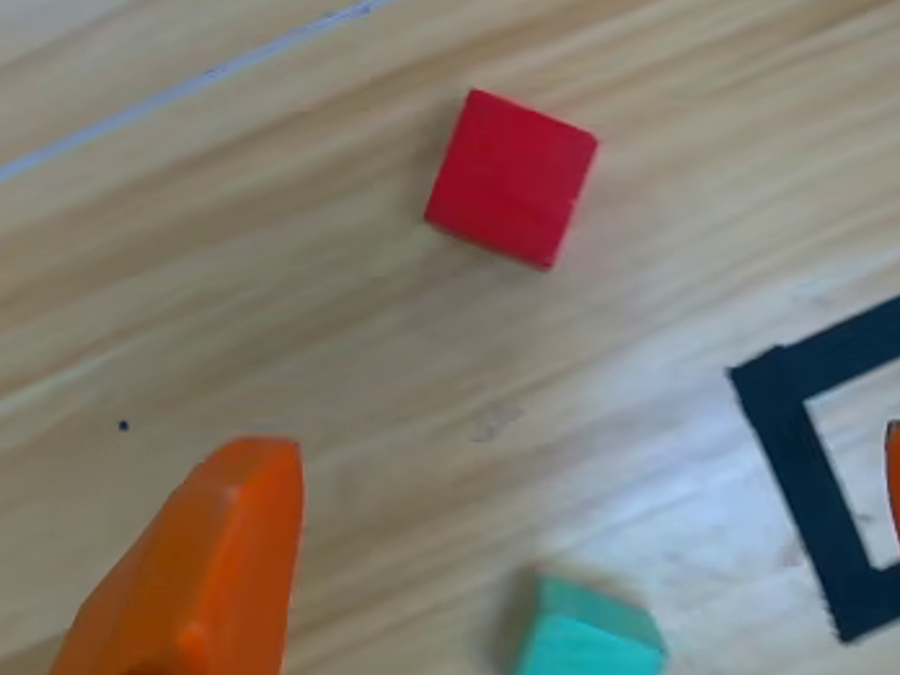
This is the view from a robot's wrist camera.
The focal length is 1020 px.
required jaw opening for the red cube at (508, 177) = 4 cm
true distance the tape square at (888, 329) to the green cube at (583, 650) = 15 cm
the red cube at (508, 177) camera depth = 29 cm
